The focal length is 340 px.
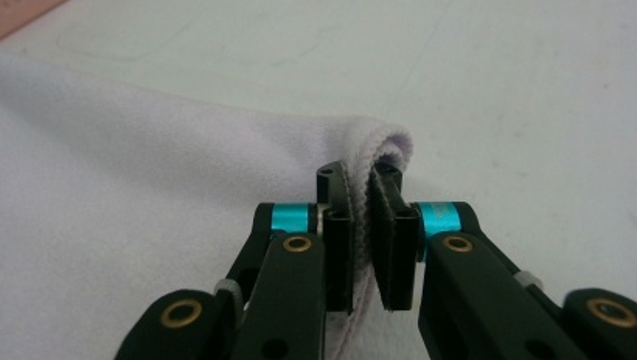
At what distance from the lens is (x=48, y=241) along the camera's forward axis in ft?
0.576

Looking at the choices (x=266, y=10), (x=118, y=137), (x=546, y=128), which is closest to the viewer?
(x=546, y=128)

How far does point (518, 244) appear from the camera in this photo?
0.128 metres

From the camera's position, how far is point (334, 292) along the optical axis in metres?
0.081

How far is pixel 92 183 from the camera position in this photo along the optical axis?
19.2 cm

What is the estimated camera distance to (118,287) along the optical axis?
148mm

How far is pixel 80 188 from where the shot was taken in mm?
193

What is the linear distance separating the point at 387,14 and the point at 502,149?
5.49 inches

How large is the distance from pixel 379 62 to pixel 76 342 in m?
0.209

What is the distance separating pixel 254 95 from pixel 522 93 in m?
0.153

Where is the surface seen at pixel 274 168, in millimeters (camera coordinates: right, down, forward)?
(-20, -5, 149)

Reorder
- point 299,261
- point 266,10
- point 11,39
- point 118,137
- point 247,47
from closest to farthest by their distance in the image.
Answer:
point 299,261 → point 118,137 → point 247,47 → point 266,10 → point 11,39

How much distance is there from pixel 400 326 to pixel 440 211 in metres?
0.060

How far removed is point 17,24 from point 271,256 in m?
0.470

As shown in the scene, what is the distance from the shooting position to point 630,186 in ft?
0.437

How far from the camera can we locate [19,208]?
195 mm

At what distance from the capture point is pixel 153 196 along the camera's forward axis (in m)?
0.174

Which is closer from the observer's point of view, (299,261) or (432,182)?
(299,261)

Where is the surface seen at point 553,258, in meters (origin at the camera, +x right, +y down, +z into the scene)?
(0.087, 0.029, 0.123)

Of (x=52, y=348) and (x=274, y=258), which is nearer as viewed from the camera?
(x=274, y=258)

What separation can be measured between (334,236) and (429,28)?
0.640 feet

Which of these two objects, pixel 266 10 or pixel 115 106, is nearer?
pixel 115 106

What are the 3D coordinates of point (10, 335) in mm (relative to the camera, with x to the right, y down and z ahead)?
(-134, 68, 148)
